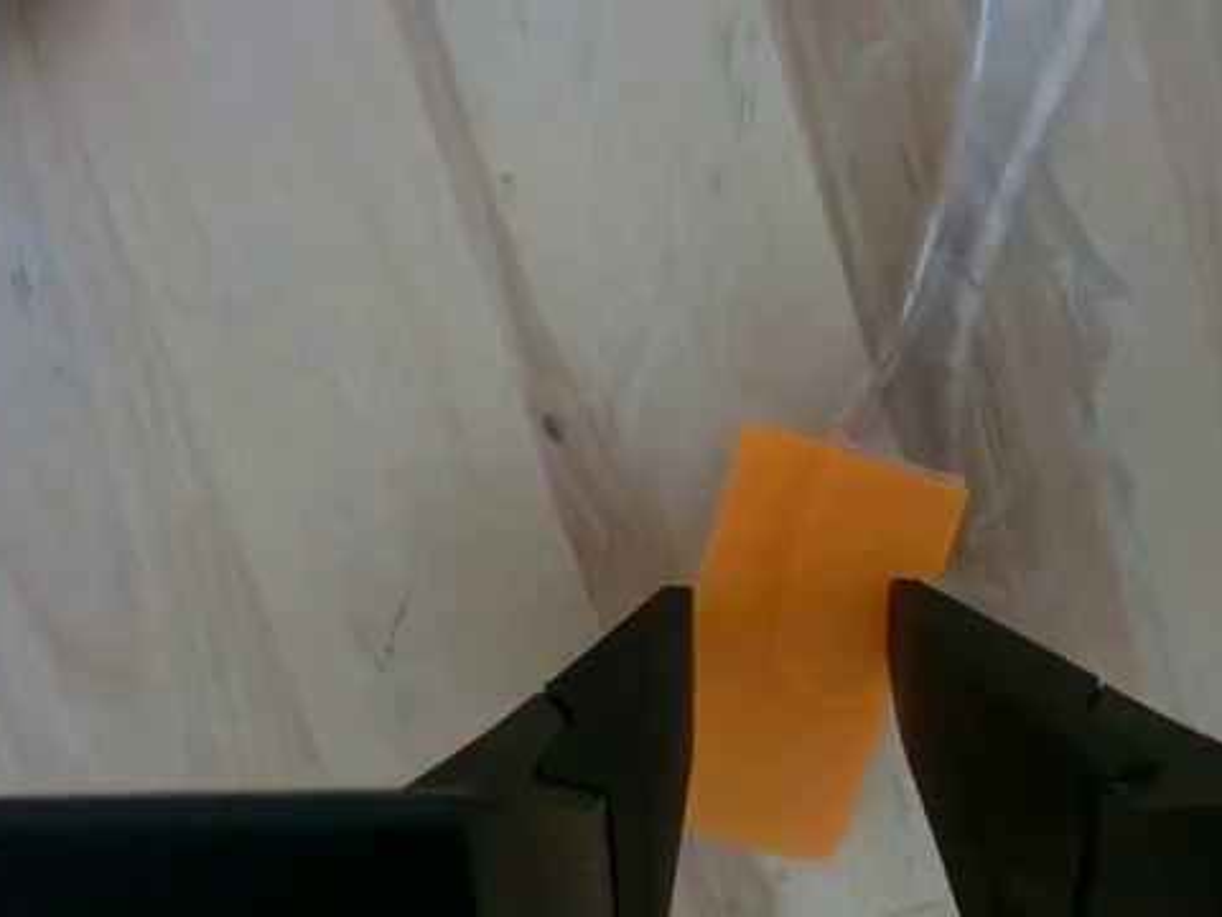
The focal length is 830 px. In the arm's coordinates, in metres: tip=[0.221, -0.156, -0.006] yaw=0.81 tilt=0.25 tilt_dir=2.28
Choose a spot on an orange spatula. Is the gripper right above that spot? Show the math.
Orange spatula: at (815, 638)
Where the gripper would land: (780, 605)
Error right in the image ~ 0.005 m
Error up in the image ~ -0.005 m
Image right, in the arm's axes = (cos(yaw), sin(yaw)) = (cos(0.81), sin(0.81)) = (0.689, 0.724)
Image up, in the arm's axes = (-sin(yaw), cos(yaw)) = (-0.724, 0.689)
Move = error right * image right + error up * image up = 0.005 * (0.689, 0.724) + (-0.005) * (-0.724, 0.689) = (0.007, 0.000) m
Goal = tip + move = (0.221, -0.156) + (0.007, 0.000) = (0.228, -0.156) m
Length of the move = sqrt(0.007**2 + 0.000**2) = 0.007 m
Lined up (within 0.02 m)? 0.007 < 0.02, so yes
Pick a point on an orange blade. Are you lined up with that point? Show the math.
Orange blade: at (828, 536)
Where the gripper would land: (780, 605)
Error right in the image ~ 0.007 m
Error up in the image ~ 0.009 m
Image right, in the arm's axes = (cos(yaw), sin(yaw)) = (cos(0.81), sin(0.81)) = (0.689, 0.724)
Image up, in the arm's axes = (-sin(yaw), cos(yaw)) = (-0.724, 0.689)
Move = error right * image right + error up * image up = 0.007 * (0.689, 0.724) + 0.009 * (-0.724, 0.689) = (-0.002, 0.011) m
Goal = tip + move = (0.221, -0.156) + (-0.002, 0.011) = (0.219, -0.145) m
Length of the move = sqrt((-0.002)**2 + 0.011**2) = 0.011 m
Lined up (within 0.02 m)? 0.011 < 0.02, so yes
